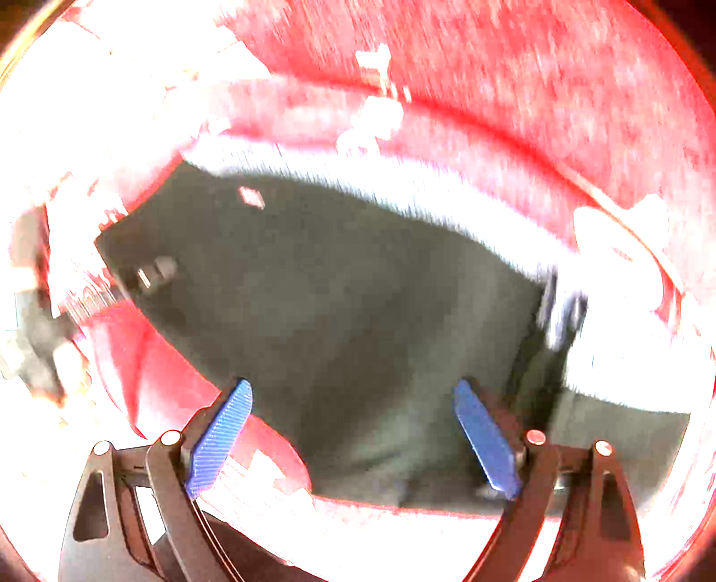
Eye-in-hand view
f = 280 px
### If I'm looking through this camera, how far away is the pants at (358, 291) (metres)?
0.178 m

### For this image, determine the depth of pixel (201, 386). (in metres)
0.209 m

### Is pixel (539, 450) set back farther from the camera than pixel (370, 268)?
no

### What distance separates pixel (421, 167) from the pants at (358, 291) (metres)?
0.099 m

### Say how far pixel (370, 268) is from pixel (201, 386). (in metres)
0.175 m

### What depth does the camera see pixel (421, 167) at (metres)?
0.174 m

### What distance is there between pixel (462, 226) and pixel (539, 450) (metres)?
0.146 m

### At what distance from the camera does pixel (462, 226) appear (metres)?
0.169 m

